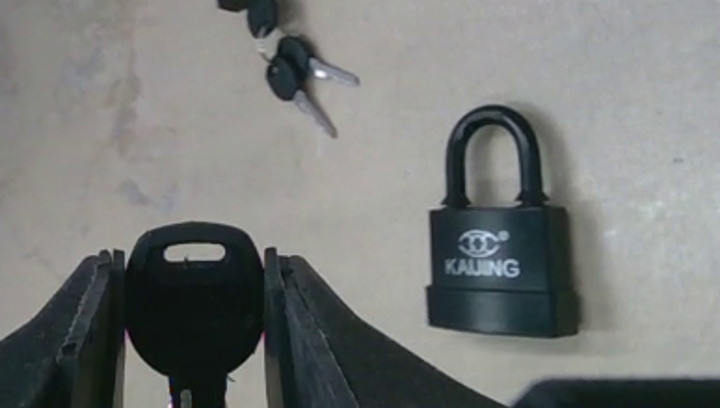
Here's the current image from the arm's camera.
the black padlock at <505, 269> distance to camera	319mm.
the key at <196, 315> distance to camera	142mm.
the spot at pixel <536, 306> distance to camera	313mm.
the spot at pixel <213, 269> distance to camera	143mm.
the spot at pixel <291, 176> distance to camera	429mm.
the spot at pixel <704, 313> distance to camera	301mm.
